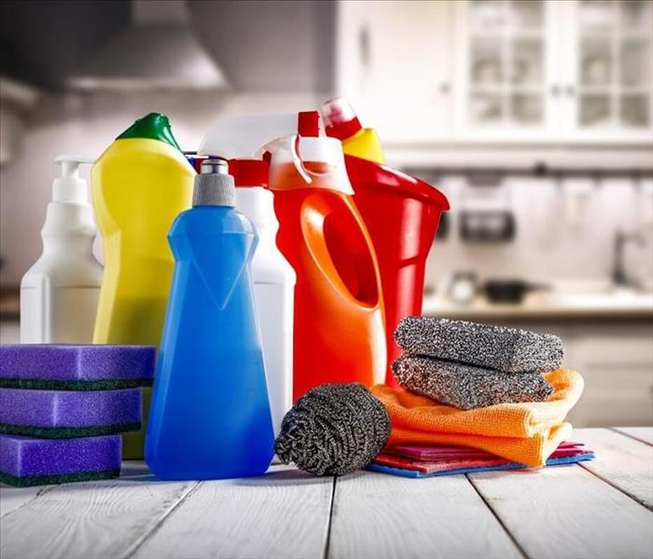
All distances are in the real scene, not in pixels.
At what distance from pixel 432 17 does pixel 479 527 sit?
2855 mm

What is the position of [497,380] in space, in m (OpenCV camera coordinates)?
(0.13, 0.08, 0.69)

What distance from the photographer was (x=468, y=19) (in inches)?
125

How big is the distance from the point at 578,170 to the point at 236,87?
4.13 feet

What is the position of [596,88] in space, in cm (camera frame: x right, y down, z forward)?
(94, -66, 317)

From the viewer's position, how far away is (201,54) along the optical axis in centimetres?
313

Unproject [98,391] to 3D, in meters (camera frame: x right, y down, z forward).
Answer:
(-0.15, 0.08, 0.61)

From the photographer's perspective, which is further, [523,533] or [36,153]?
[36,153]

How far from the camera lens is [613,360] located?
2695mm

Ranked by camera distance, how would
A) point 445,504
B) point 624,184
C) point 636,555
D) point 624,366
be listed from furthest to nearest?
point 624,184
point 624,366
point 445,504
point 636,555

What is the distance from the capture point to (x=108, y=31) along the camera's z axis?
317cm

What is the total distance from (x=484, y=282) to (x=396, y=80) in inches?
30.8

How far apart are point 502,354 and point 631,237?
284 centimetres

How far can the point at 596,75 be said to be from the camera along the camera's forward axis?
318cm

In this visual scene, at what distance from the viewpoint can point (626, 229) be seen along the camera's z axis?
11.0 feet

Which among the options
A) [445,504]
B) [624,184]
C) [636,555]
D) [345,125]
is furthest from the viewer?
[624,184]

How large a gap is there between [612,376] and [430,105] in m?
1.10

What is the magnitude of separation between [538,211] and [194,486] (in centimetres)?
294

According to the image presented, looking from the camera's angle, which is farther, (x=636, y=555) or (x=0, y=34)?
(x=0, y=34)

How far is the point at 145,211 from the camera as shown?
0.71 meters

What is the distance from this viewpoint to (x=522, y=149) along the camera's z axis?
3.25 meters

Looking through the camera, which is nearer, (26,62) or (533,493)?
(533,493)

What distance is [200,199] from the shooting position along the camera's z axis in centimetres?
64
